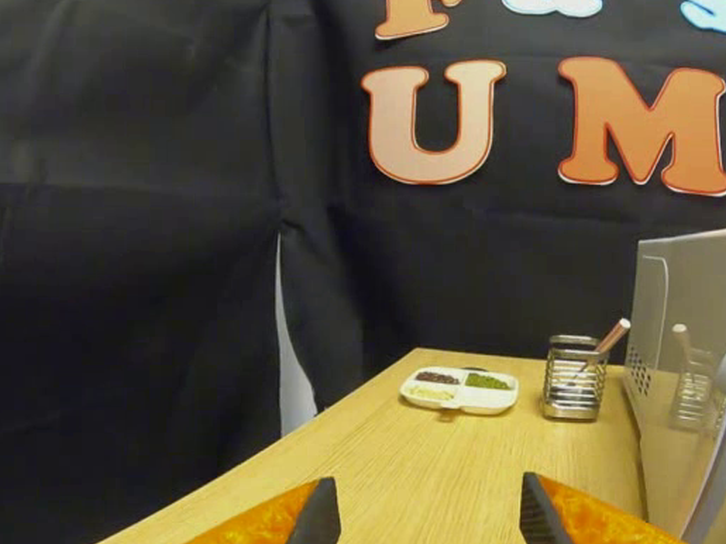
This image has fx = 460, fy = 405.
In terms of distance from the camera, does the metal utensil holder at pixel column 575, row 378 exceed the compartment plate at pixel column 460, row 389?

No.

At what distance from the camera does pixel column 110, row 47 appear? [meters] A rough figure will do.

Close to 0.62 meters.

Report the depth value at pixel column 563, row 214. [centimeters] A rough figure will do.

Looks like 80 centimeters.

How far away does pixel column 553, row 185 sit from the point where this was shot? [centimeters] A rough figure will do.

80 centimeters, roughly.

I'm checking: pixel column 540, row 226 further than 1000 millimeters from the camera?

No.

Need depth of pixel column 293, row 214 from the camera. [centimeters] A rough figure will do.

Approximately 107 centimeters.

